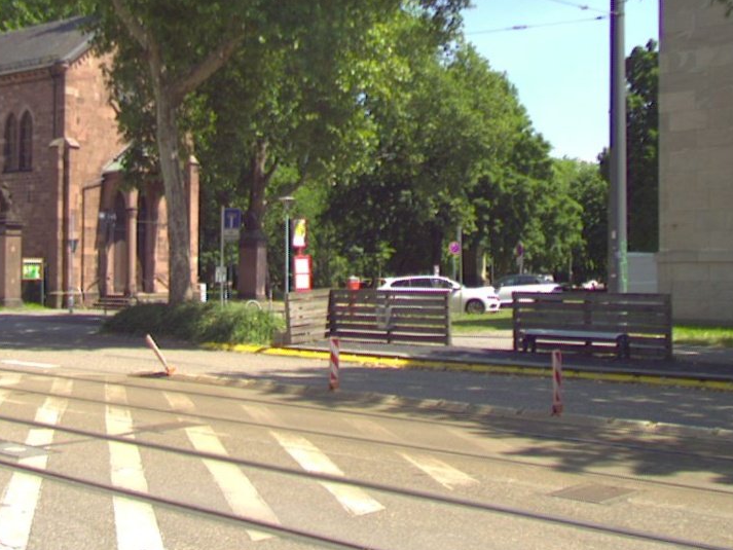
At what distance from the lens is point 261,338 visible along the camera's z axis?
22.5 m

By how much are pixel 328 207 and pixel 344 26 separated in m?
46.7

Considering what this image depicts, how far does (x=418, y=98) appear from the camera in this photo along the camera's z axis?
57.1 meters

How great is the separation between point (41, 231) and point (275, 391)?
30994 mm

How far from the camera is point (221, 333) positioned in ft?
75.9

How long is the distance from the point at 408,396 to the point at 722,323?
1322 cm

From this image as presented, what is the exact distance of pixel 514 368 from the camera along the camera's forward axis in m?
17.3

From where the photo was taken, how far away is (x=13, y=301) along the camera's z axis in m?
37.6

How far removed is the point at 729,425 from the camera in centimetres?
994

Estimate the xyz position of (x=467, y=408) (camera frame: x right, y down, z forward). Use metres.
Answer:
(1.00, 1.34, 10.85)

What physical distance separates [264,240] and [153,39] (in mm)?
26474

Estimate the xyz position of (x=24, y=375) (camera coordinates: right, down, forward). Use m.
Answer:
(-4.50, 1.30, 13.05)

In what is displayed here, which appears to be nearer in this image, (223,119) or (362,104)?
(362,104)

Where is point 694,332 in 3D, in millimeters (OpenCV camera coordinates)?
(6577, 1121, 22031)

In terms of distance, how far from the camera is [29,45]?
42317 millimetres

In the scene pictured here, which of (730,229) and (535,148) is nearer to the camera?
(730,229)

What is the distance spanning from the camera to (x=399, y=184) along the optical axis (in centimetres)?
7467

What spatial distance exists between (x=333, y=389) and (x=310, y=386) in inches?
14.2

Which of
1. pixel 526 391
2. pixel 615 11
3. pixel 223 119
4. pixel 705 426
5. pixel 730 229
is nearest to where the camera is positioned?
pixel 705 426

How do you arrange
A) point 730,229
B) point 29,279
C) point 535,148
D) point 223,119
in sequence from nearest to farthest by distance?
point 730,229, point 223,119, point 29,279, point 535,148

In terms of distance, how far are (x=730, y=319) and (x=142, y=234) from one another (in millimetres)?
25821

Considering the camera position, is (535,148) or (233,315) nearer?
(233,315)

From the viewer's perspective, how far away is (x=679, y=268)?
89.5ft
